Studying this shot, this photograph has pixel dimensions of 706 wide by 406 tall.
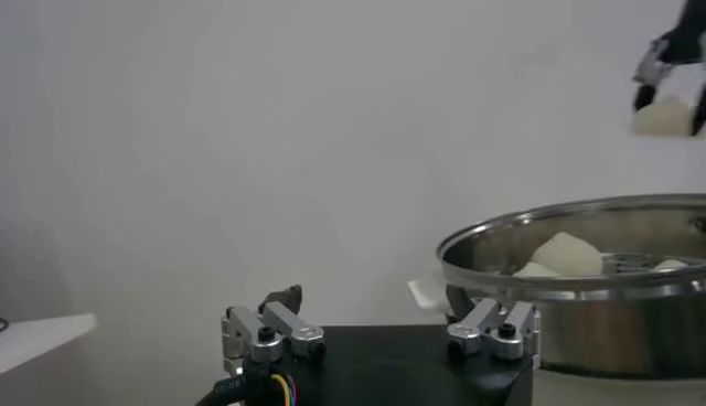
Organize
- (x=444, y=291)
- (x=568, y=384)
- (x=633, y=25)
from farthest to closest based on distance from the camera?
1. (x=633, y=25)
2. (x=444, y=291)
3. (x=568, y=384)

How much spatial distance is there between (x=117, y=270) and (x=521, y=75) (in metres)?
0.85

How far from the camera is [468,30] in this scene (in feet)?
2.15

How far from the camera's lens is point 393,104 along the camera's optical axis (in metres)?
0.67

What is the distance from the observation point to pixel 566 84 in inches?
26.35

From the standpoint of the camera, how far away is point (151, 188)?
26.74 inches

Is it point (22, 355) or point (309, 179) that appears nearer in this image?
point (22, 355)

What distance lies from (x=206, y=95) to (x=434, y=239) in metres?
0.50

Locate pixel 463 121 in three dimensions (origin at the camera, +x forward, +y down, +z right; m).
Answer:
(0.676, -0.158, 0.201)

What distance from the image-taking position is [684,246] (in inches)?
16.04

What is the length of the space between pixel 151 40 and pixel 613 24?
0.84 metres

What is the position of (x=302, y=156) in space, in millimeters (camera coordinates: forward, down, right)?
(677, -94, -100)

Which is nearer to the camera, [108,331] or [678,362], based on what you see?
[678,362]

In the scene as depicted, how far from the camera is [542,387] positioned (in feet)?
0.91

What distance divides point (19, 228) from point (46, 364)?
0.902 ft

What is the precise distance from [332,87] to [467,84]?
249 millimetres

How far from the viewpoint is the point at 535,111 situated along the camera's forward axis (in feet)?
2.21

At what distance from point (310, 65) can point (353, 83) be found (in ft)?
0.28

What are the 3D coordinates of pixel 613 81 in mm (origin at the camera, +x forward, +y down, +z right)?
(668, -233, 480)

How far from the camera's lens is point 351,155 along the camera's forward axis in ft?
2.23

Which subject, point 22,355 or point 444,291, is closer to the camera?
point 444,291

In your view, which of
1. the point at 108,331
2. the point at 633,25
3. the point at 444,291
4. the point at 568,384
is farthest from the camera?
the point at 108,331

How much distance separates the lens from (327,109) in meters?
0.67
